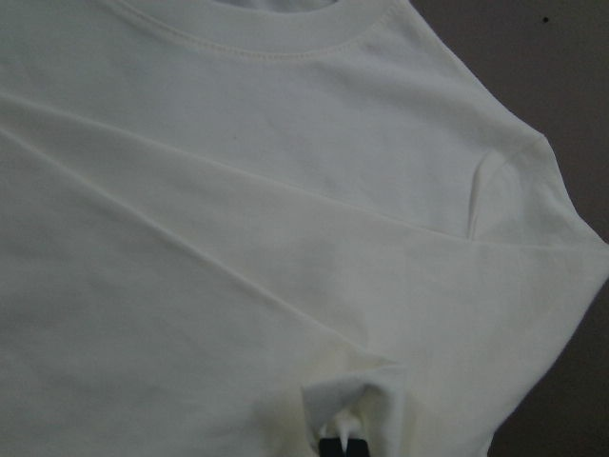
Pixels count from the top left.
Operator: Could you estimate how far the surface at (489,105) is from the camera? Use cm.
Robot: Roughly 25.5cm.
Operator: What's the length of the vector from the surface at (565,90) to the surface at (192,56)? Use cm.
Robot: My estimate is 24.1cm.
Operator: which is nearer, the surface at (192,56) or the surface at (523,89)
Robot: The surface at (192,56) is in front.
Operator: how far is the surface at (523,89) from the surface at (428,356) in real life
Use cm.
Robot: That's roughly 17.9cm.
Operator: distance camera the surface at (84,181)
Use cm.
Robot: Roughly 16.2cm from the viewpoint.
